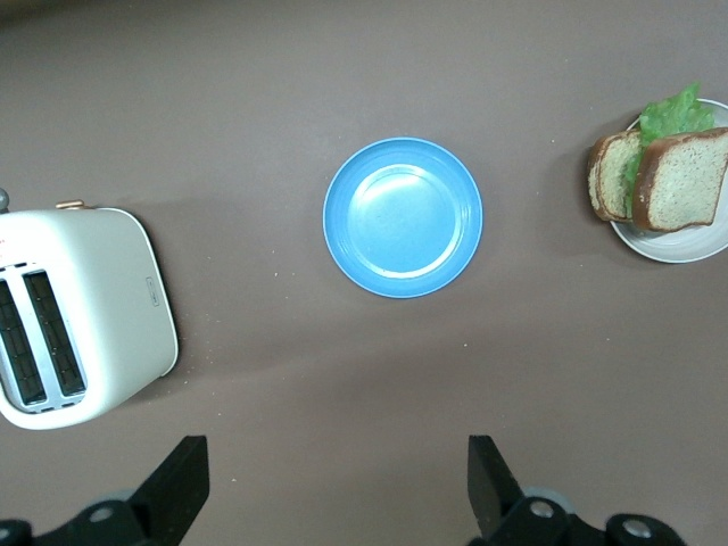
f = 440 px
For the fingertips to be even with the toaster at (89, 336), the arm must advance 26.9 centimeters.
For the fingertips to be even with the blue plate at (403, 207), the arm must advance 41.2 centimeters.
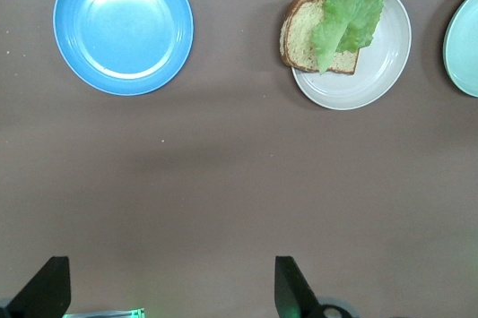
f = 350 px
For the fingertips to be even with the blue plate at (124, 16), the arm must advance 36.5 centimeters.
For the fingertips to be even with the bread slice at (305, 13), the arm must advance 34.8 centimeters.
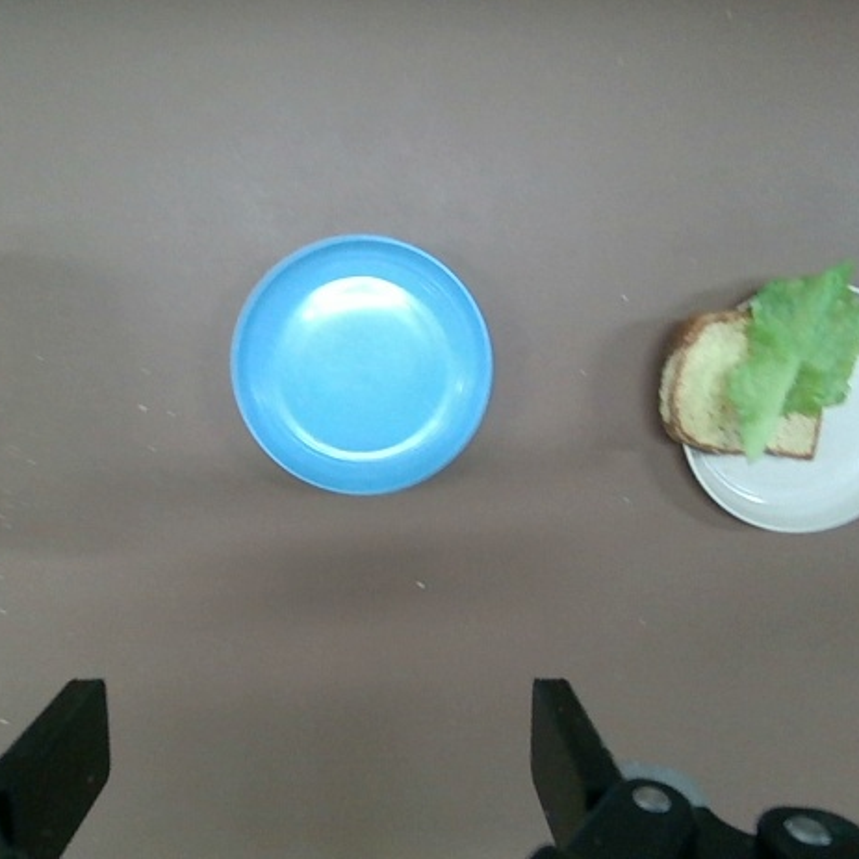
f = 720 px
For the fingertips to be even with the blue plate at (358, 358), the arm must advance 41.3 centimeters.
